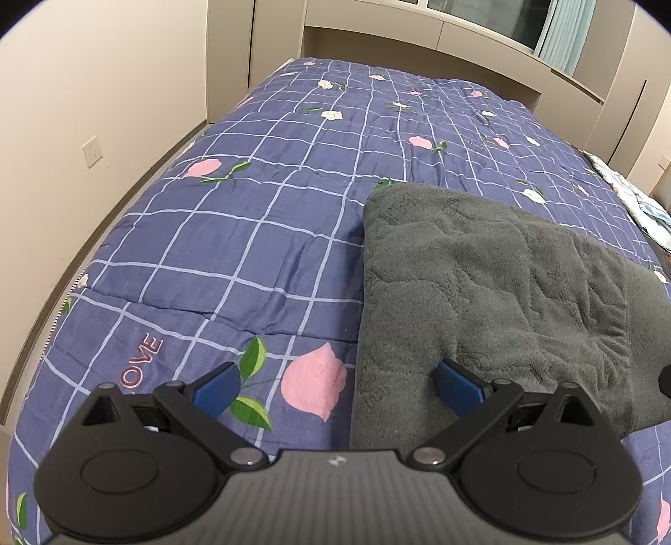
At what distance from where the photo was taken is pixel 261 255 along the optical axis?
25.0cm

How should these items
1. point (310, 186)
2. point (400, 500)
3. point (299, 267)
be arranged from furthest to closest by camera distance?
point (310, 186) → point (299, 267) → point (400, 500)

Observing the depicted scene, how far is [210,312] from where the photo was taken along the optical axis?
21.2 cm

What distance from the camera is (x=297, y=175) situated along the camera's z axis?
0.340m

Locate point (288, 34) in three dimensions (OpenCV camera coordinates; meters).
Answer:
(-0.254, -1.299, 1.163)

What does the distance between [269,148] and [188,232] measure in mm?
190

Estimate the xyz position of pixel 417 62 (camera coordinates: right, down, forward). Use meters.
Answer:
(0.437, -1.262, 1.344)

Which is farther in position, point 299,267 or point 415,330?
point 299,267

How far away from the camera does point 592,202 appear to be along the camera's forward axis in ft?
1.607

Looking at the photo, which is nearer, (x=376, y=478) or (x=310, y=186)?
(x=376, y=478)

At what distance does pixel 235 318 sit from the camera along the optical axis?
21.3cm

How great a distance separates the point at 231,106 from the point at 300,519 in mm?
1905

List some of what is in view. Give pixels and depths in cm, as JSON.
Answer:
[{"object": "blue checked floral quilt", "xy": [252, 235], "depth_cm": 26.1}]

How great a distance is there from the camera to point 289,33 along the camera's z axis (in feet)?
3.807

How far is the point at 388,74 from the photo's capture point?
0.862 m

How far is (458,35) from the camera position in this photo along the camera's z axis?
3.557ft

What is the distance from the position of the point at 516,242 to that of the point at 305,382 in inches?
6.31

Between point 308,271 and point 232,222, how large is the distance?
8.6cm
